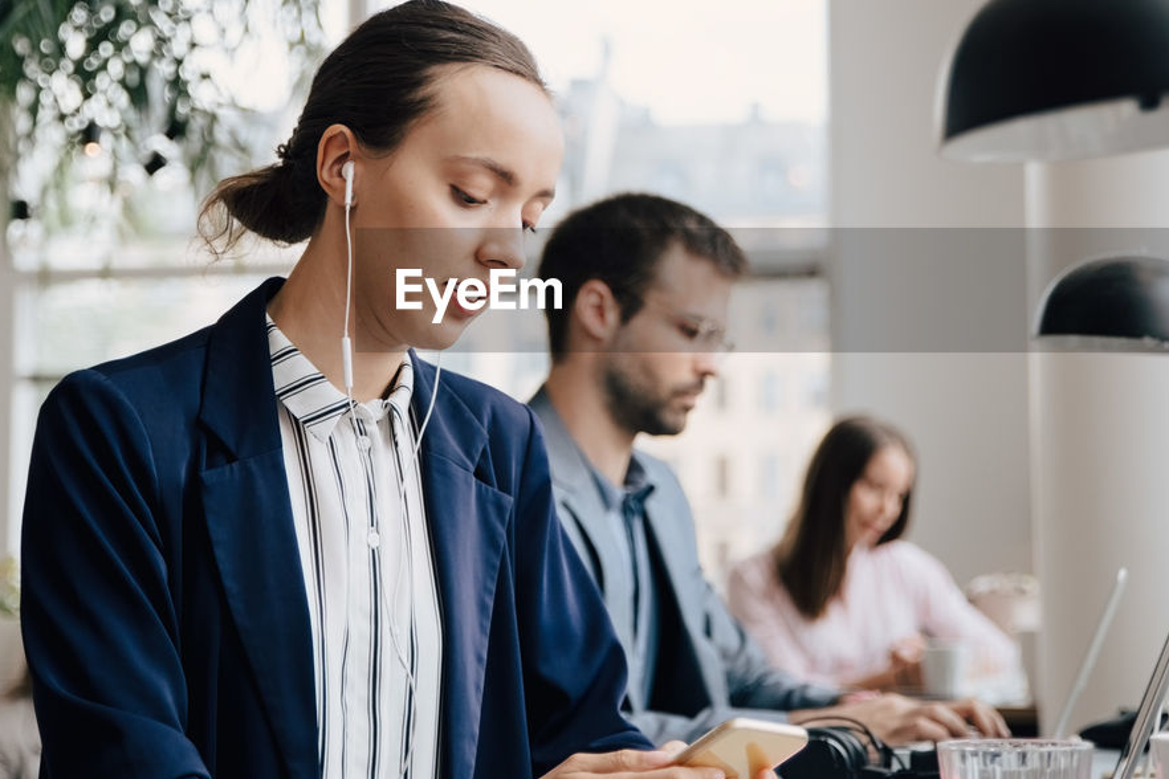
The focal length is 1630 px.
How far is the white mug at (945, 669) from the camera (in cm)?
295.9
